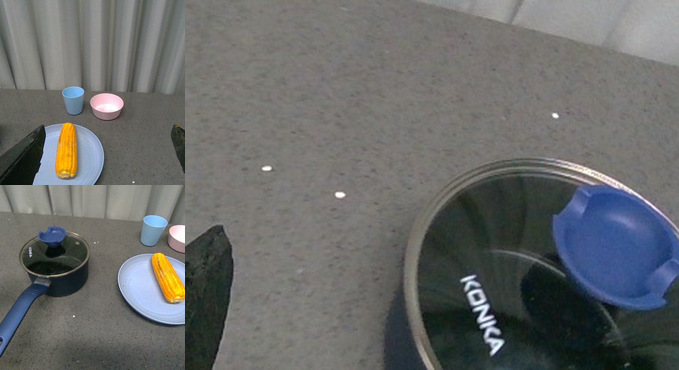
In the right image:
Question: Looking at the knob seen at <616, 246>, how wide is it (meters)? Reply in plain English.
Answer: Edge to edge, the knob seen at <616, 246> spans 0.056 m.

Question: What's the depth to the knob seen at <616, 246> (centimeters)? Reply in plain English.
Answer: Seen from the camera, the knob seen at <616, 246> lies at a depth of 25.9 cm.

